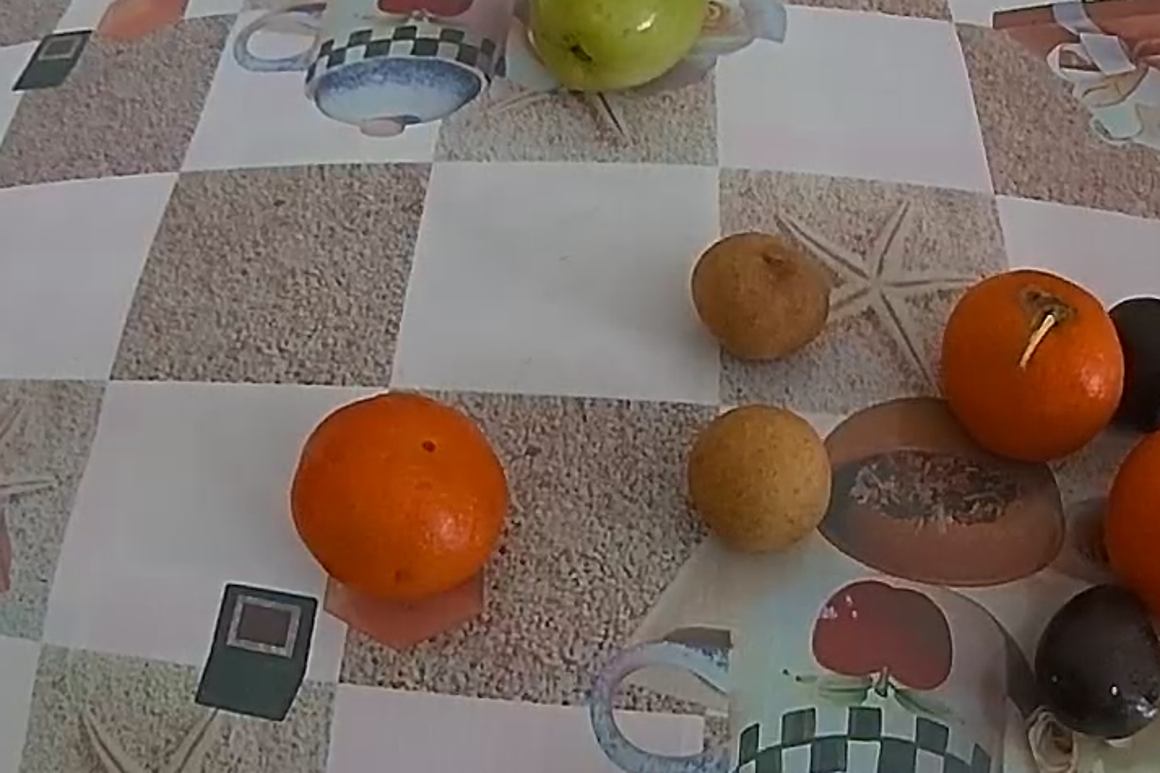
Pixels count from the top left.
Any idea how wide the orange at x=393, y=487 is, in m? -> 0.036 metres
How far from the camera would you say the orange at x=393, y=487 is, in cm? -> 16.2 centimetres
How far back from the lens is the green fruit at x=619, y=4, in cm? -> 19.5 centimetres
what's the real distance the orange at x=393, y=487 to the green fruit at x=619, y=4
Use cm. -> 12.0 centimetres
